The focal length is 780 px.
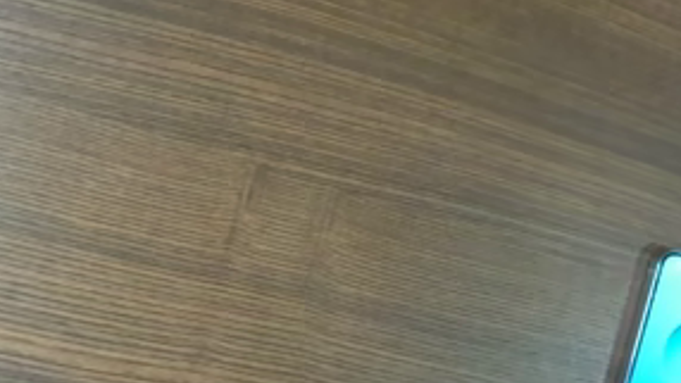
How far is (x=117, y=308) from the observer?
0.298 m

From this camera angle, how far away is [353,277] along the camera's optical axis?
0.327 m

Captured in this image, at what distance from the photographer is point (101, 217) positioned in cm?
29.7

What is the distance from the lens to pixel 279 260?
31.8cm

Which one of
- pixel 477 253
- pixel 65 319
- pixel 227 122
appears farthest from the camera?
pixel 477 253

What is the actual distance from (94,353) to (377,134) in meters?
0.146

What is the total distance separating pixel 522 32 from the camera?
0.353 metres

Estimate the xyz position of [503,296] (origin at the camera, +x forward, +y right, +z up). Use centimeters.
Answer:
(34.8, 7.3, -4.7)

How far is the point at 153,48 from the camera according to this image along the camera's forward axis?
30.5 centimetres

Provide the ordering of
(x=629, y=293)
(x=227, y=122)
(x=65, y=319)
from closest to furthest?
(x=65, y=319) → (x=227, y=122) → (x=629, y=293)

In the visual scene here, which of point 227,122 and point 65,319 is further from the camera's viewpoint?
point 227,122

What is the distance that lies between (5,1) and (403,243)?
18.5cm

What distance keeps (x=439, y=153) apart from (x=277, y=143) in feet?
0.236

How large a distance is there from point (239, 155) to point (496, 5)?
5.25 inches

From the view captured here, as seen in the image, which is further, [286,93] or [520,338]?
[520,338]

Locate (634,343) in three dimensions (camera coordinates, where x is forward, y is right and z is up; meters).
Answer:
(0.366, 0.138, -0.072)

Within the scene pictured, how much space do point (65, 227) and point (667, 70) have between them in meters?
0.282

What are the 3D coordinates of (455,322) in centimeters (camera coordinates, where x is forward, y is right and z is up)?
(34.0, 5.0, -5.8)

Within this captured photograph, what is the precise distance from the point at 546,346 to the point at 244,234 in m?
0.149

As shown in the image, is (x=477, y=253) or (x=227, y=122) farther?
(x=477, y=253)

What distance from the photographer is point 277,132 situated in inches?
12.54

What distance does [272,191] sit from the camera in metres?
0.317

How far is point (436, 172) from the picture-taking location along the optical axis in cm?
33.9
